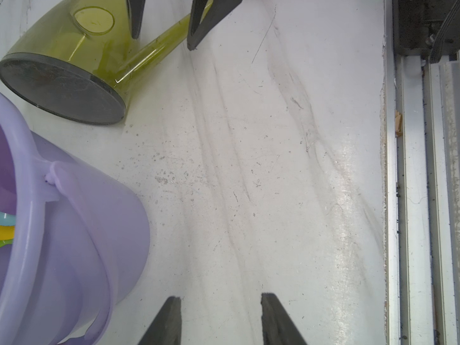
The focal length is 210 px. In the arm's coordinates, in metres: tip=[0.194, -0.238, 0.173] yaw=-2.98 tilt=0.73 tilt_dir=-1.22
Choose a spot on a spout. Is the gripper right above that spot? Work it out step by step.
Spout: pixel (163, 44)
Where the gripper would land: (237, 265)
Gap right in the image ~ -0.076 m
Gap up in the image ~ 0.242 m
Image right, in the arm's axes = (cos(yaw), sin(yaw)) = (cos(-2.98), sin(-2.98)) = (-0.987, -0.161)
Image up, in the arm's axes = (-sin(yaw), cos(yaw)) = (0.161, -0.987)
Move = gap right * image right + gap up * image up = -0.076 * (-0.987, -0.161) + 0.242 * (0.161, -0.987) = (0.114, -0.227) m
Goal = tip + move = (0.194, -0.238) + (0.114, -0.227) = (0.308, -0.465) m
Distance to move = sqrt(0.114**2 + (-0.227)**2) = 0.254 m
Lined up (within 0.02 m)? 0.254 >= 0.02, so no
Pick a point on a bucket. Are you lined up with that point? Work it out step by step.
Bucket: pixel (67, 267)
Where the gripper would land: (237, 265)
Gap right in the image ~ -0.094 m
Gap up in the image ~ 0.011 m
Image right, in the arm's axes = (cos(yaw), sin(yaw)) = (cos(-2.98), sin(-2.98)) = (-0.987, -0.161)
Image up, in the arm's axes = (-sin(yaw), cos(yaw)) = (0.161, -0.987)
Move = gap right * image right + gap up * image up = -0.094 * (-0.987, -0.161) + 0.011 * (0.161, -0.987) = (0.095, 0.004) m
Goal = tip + move = (0.194, -0.238) + (0.095, 0.004) = (0.289, -0.234) m
Distance to move = sqrt(0.095**2 + 0.004**2) = 0.095 m
Lined up (within 0.02 m)? 0.095 >= 0.02, so no
